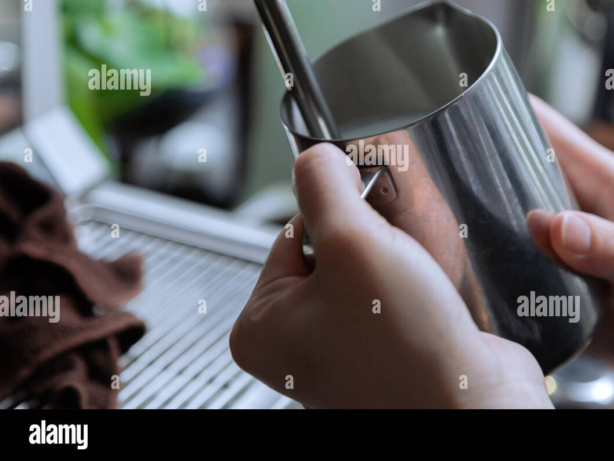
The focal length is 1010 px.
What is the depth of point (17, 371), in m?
0.352
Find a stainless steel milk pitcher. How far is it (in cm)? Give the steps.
Position in the image: (459, 167)
Edge pixels: (374, 28), (573, 355)
Size in pixels = sqrt((573 - 374)**2 + (355 - 28)**2) = 383 px
Physical size ~ 12.3 cm
Depth = focal length * physical size / size in pixels = 1010 * 12.3 / 383 = 32.4 cm
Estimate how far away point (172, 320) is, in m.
0.401
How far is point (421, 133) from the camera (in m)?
0.295
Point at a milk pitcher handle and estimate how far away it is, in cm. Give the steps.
Position in the image: (369, 193)
Edge pixels: (304, 255), (389, 173)
Size in pixels = sqrt((389 - 304)**2 + (255 - 173)**2) = 118 px
Physical size ~ 3.6 cm
Depth = focal length * physical size / size in pixels = 1010 * 3.6 / 118 = 30.8 cm
